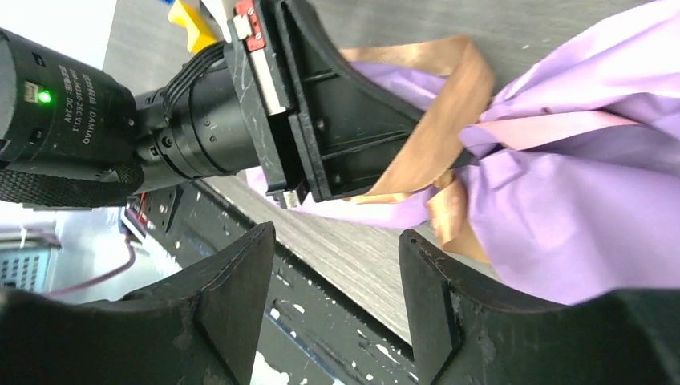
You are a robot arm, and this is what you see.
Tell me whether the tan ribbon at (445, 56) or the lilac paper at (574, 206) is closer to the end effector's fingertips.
lilac paper

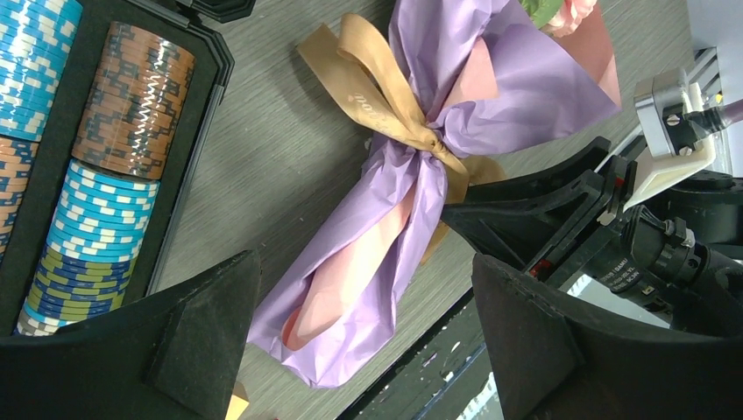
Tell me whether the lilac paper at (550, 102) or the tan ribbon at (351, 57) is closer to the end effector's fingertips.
tan ribbon

